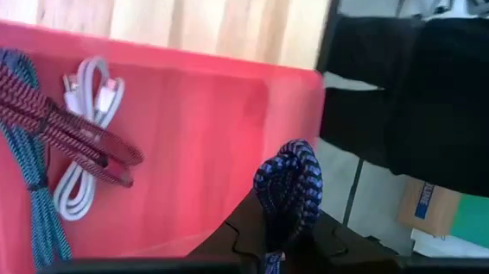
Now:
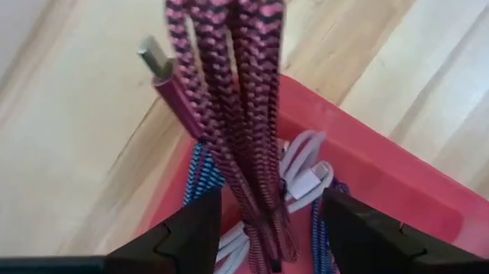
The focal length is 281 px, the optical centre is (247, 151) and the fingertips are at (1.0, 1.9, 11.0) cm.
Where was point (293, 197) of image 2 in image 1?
[101, 112]
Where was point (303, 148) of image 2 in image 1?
[85, 74]
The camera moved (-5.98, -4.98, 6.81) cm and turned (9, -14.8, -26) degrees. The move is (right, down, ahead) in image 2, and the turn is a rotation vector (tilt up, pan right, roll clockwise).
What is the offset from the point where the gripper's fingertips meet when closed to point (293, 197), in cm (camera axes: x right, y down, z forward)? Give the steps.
Same point in image 1: (101, 112)
Lens distortion: small
Without the rotation = (101, 112) rotated by (-9, 14.8, 26) degrees = (202, 118)
Shift in x = 202 − 293 = -91 px
Pixels from centre = 202 − 247 = -45 px
Depth = (focal length × move right − pixels from centre × move ahead) / shift = (281 × (-5.98) − (-45) × 6.81) / (-91) = (-1680.38 − (-306.45)) / (-91) = -1373.93 / (-91) = 15.1 cm
Right of the camera = (x − centre x) × depth / focal length = (293 − 247) × 15.1 / 281 = 2.5 cm
Down from the camera = (y − centre y) × depth / focal length = (197 − 151) × 15.1 / 281 = 2.5 cm
Offset = (right, down, depth) − fingertips = (2.5, 2.5, 15.1) − (1.0, 1.9, 11.0) = (1.5, 0.6, 4.1) cm
Is that point where the fingertips would close? no
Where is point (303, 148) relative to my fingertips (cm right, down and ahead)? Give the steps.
Same point in image 1: (85, 74)
Lens distortion: small
Without the rotation = (85, 74) rotated by (-9, 14.8, 26) degrees = (206, 84)
Shift in x = 206 − 303 = -97 px
Pixels from centre = 206 − 247 = -41 px
Depth = (focal length × move right − pixels from centre × move ahead) / shift = (281 × (-5.98) − (-41) × 6.81) / (-97) = (-1680.38 − (-279.21)) / (-97) = -1401.17 / (-97) = 14.4 cm
Right of the camera = (x − centre x) × depth / focal length = (303 − 247) × 14.4 / 281 = 2.9 cm
Down from the camera = (y − centre y) × depth / focal length = (148 − 151) × 14.4 / 281 = -0.2 cm
Offset = (right, down, depth) − fingertips = (2.9, -0.2, 14.4) − (1.0, 1.9, 11.0) = (1.9, -2.1, 3.4) cm
Is that point where the fingertips would close? no
